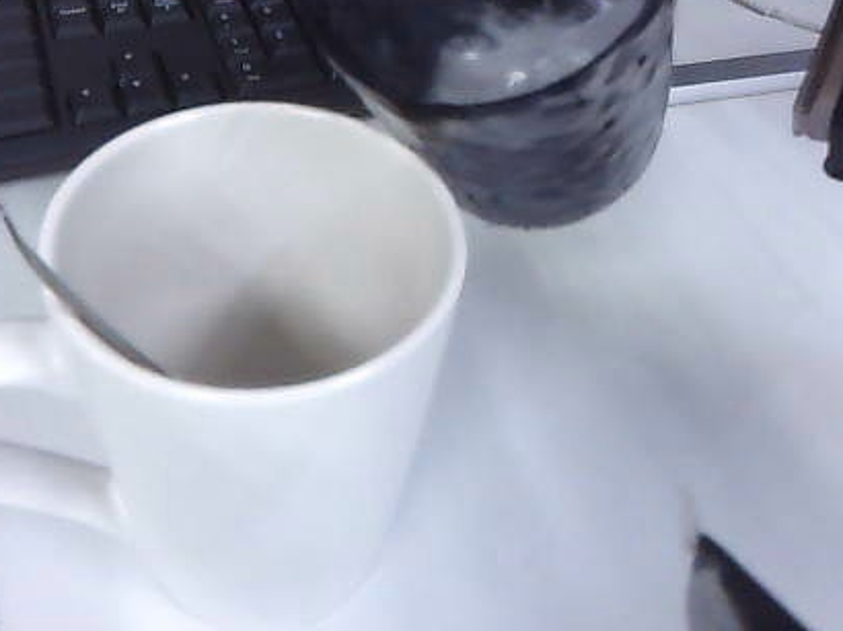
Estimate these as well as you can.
To line up with the white cup at (245, 346), the gripper must shift left.
In this image, the depth of the white cup at (245, 346) is roughly 10.4 inches.
